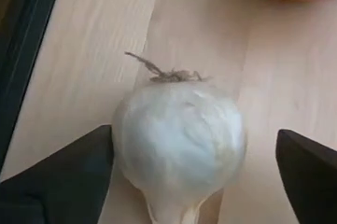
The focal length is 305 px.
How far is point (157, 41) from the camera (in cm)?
14.2
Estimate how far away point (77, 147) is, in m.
0.085
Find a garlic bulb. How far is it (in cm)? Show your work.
Pixel: (178, 147)
Edges: (114, 144), (239, 167)
Span in pixels = √((239 − 114)² + (167 − 144)²) = 127 px
Actual span ≈ 4.1 cm
Depth = focal length × actual span ÷ span in pixels = 305 × 4.1 ÷ 127 = 9.8 cm
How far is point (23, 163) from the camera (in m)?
0.126
